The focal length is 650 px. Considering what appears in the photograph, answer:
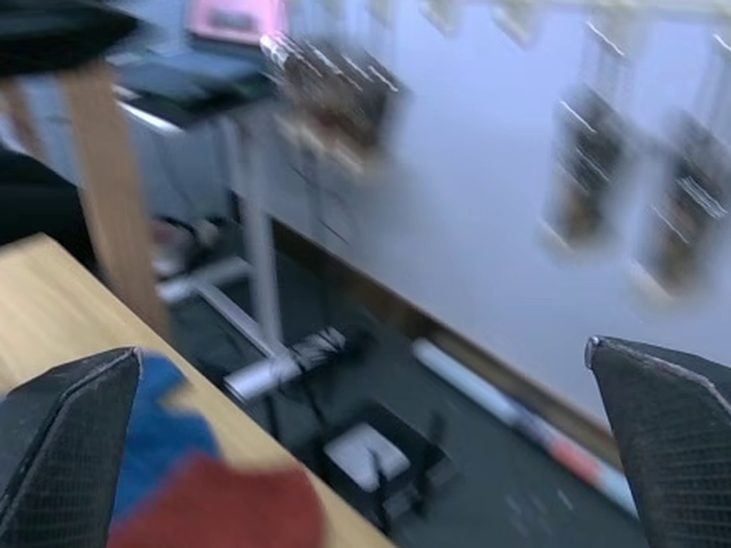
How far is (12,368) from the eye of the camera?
0.457m

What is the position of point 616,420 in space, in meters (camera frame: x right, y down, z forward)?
(0.038, 0.022, 0.100)

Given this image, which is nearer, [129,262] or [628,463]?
[628,463]

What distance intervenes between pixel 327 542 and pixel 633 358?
0.887ft

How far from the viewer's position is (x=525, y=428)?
45.90 inches

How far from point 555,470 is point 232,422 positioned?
859 mm

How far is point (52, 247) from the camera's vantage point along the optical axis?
2.023 ft

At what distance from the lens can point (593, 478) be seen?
42.87 inches

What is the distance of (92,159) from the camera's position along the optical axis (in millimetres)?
530

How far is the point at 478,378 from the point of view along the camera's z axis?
1.279 m

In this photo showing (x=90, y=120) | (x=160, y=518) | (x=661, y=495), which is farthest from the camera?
(x=90, y=120)

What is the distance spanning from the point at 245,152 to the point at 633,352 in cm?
112.8

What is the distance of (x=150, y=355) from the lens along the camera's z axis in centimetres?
45.1

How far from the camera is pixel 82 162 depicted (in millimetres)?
531

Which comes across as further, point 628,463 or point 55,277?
point 55,277

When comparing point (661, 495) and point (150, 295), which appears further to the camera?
point (150, 295)

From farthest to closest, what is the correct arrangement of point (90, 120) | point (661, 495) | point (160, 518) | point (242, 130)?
point (242, 130)
point (90, 120)
point (160, 518)
point (661, 495)

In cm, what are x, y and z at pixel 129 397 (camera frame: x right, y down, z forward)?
(-3.6, 1.9, 9.6)

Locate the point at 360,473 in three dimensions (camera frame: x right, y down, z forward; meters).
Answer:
(-0.009, 0.324, 1.049)

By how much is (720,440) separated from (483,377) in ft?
4.160

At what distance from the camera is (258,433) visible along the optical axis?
39.4cm

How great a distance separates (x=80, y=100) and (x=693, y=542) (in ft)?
1.746

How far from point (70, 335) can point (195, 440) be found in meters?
0.179
